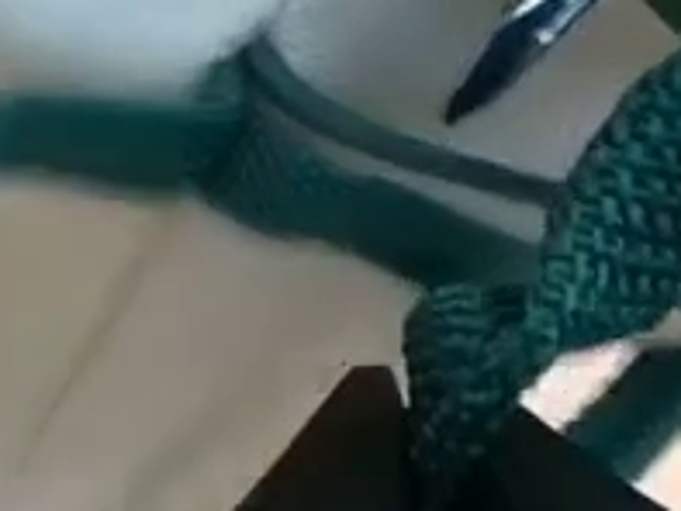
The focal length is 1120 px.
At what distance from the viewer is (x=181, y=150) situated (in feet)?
0.322

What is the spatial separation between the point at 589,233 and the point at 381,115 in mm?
22

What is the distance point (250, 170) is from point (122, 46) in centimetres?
1.6

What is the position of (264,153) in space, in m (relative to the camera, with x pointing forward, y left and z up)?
(0.097, 0.007, 0.009)

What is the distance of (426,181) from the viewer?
97 mm

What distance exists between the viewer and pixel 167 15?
9.0 cm

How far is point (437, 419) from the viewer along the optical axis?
90 mm

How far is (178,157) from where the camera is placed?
99 mm

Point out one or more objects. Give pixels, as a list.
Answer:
- twisted green cord (471, 384)

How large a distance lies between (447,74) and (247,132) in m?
0.018

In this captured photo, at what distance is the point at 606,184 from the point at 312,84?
1.03 inches

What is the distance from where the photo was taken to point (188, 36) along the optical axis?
0.297ft

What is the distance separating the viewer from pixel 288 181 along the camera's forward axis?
0.098m

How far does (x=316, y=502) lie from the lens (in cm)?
7.5

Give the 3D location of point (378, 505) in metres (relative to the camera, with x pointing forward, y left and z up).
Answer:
(0.075, -0.002, -0.017)
